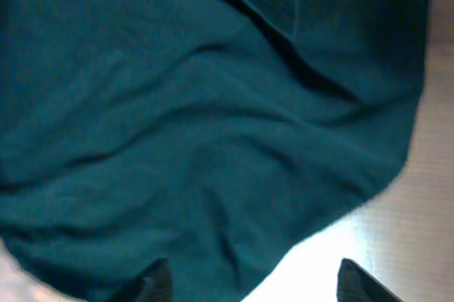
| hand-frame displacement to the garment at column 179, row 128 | Left 5.5 centimetres, up 0.6 centimetres and forward 14.4 centimetres. |
